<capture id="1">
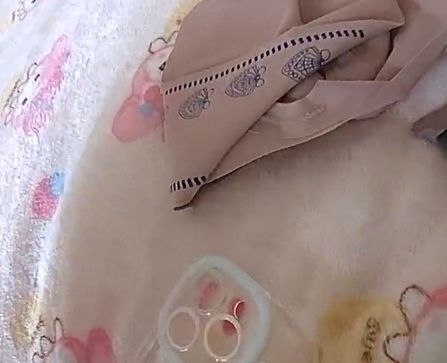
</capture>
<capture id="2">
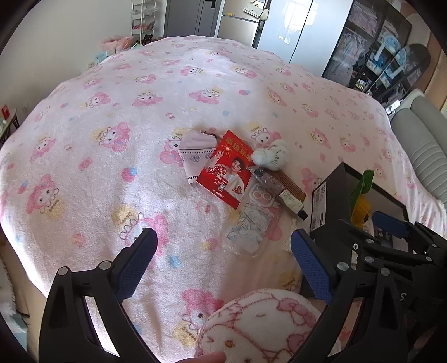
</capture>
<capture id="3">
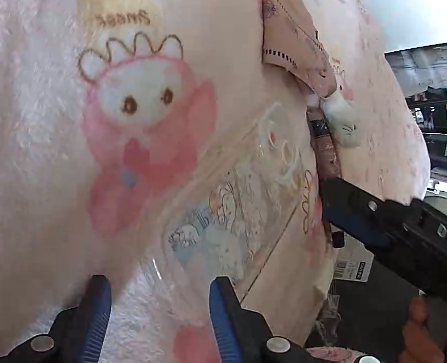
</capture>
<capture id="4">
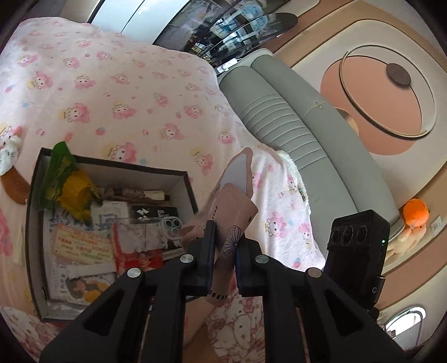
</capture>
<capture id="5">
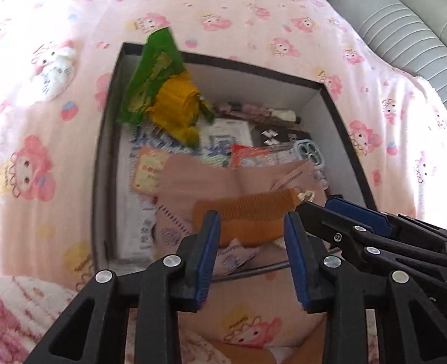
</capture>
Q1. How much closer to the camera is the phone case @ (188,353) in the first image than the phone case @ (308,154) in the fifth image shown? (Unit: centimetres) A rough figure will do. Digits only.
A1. 18

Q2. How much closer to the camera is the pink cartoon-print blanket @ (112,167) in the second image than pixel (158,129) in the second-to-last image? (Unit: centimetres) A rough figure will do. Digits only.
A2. 24

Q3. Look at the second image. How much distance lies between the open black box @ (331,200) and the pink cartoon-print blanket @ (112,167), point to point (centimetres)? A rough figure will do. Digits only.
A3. 38

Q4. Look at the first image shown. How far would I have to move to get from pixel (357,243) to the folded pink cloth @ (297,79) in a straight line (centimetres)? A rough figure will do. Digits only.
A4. 7

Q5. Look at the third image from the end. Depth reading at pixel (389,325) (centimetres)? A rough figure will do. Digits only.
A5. 25

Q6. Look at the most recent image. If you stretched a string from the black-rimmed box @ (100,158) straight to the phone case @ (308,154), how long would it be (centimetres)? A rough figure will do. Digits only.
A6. 29

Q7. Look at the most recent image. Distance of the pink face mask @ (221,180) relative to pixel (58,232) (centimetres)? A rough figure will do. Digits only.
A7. 22

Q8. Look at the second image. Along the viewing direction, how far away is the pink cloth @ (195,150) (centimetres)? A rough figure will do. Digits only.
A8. 30

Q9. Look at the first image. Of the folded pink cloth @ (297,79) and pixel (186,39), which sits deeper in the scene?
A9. pixel (186,39)

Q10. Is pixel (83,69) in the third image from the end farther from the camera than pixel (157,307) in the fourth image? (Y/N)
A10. Y

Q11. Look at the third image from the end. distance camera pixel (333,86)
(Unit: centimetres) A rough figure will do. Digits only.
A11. 28

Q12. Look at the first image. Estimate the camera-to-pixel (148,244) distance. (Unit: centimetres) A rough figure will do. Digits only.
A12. 19

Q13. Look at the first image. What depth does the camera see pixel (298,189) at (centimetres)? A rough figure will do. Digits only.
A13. 17

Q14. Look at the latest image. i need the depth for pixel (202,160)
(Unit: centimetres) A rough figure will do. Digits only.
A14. 30

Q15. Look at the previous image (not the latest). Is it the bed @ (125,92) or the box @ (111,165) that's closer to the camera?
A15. box

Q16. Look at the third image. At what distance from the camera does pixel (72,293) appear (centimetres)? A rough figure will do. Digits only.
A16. 9

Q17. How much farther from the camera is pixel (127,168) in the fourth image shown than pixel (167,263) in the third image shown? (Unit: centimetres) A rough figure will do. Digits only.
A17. 13

